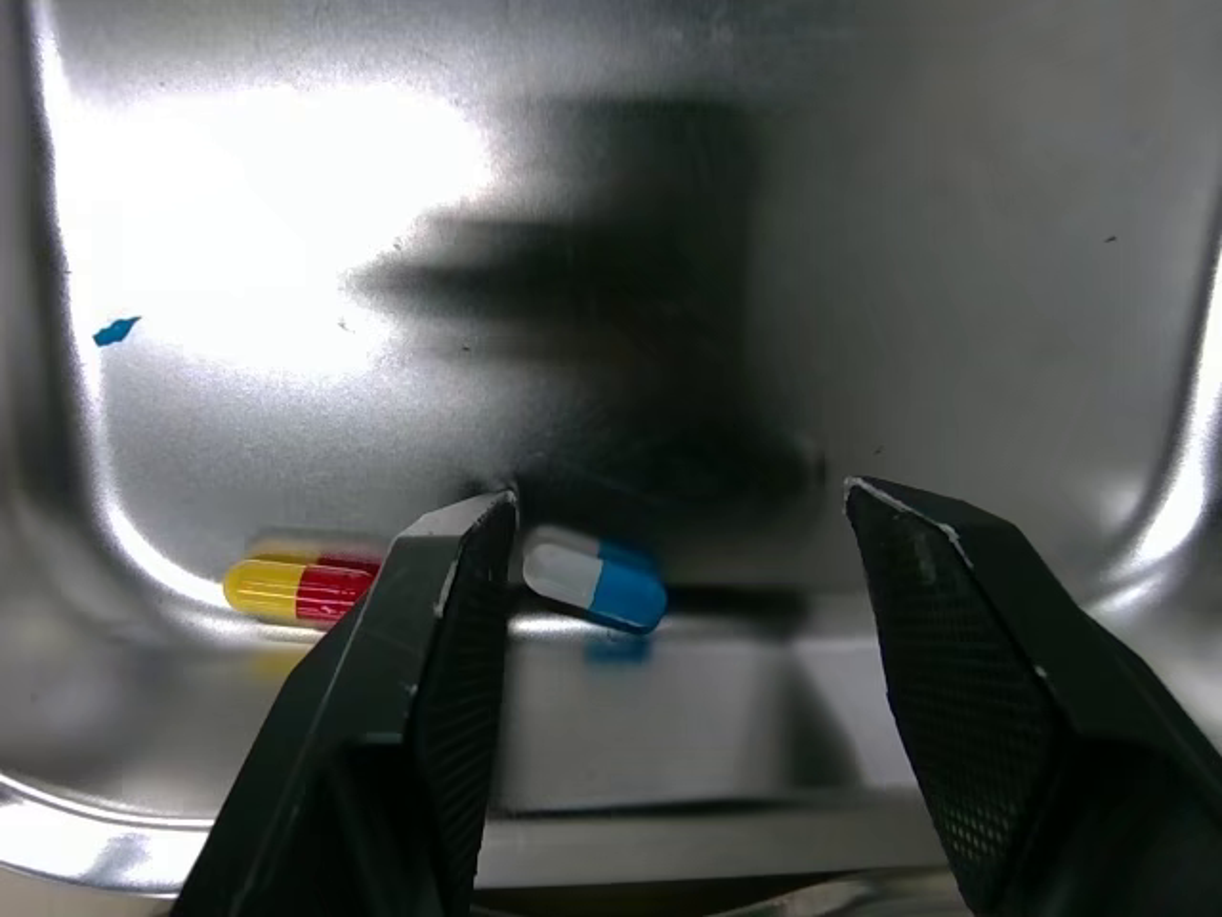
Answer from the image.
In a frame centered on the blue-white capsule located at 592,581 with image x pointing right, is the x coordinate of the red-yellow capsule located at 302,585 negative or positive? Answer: Negative
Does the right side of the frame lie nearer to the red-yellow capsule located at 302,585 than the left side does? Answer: No
